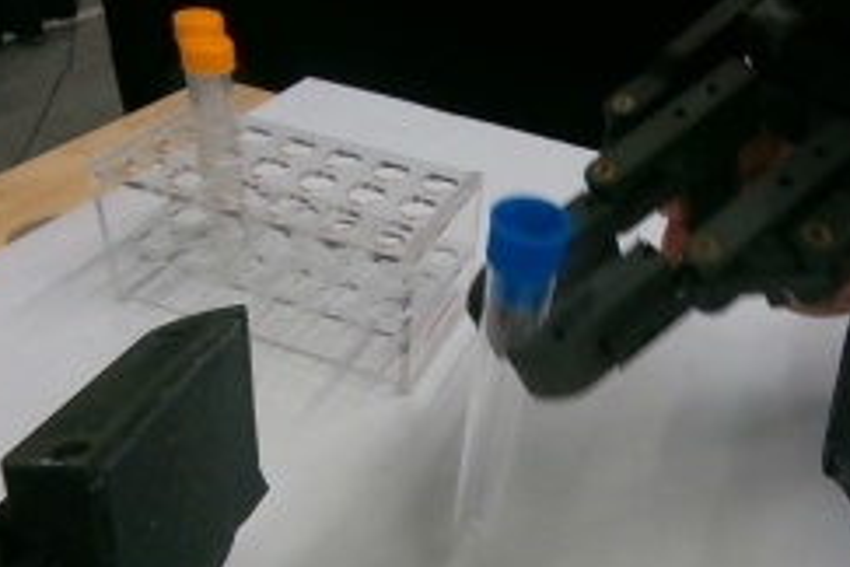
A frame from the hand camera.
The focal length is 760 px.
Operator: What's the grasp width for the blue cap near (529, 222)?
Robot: The width of the blue cap near (529, 222) is 0.6 inches.
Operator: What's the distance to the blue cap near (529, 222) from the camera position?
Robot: In this image, the depth of the blue cap near (529, 222) is roughly 6.1 inches.
